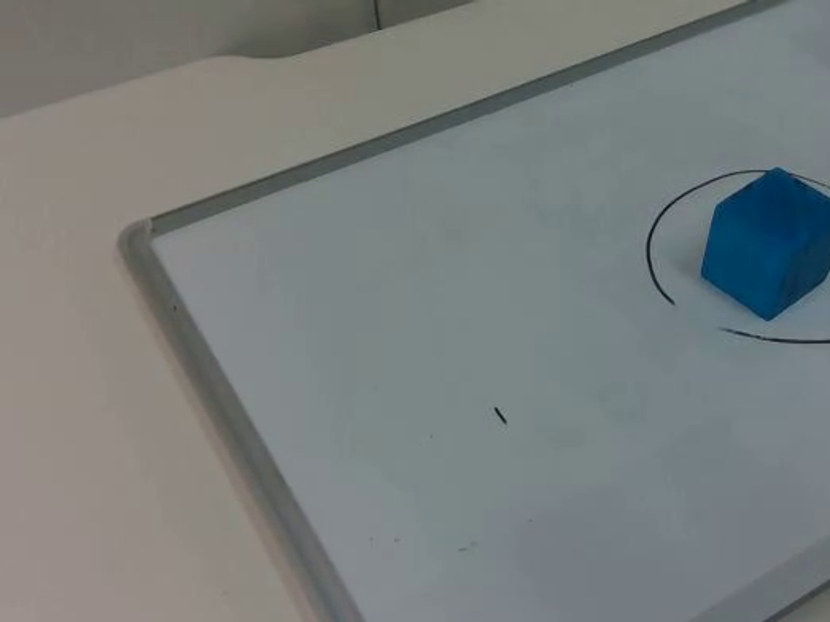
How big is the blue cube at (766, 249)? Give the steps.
True span: about 7.0 cm
Edge pixels: (736, 301), (806, 182)
Span in the image = sqrt((806 - 736)^2 + (301 - 182)^2) = 138 px
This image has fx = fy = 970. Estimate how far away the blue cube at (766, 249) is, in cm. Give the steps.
Depth = focal length * true span / span in the image = 970 * 7.0 / 138 = 49.2 cm
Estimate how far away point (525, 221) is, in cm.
57.6
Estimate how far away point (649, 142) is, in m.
0.623
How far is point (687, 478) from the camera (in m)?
0.458
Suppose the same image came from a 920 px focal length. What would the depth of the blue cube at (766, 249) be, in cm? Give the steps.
Depth = focal length * true span / span in the image = 920 * 7.0 / 138 = 46.7 cm
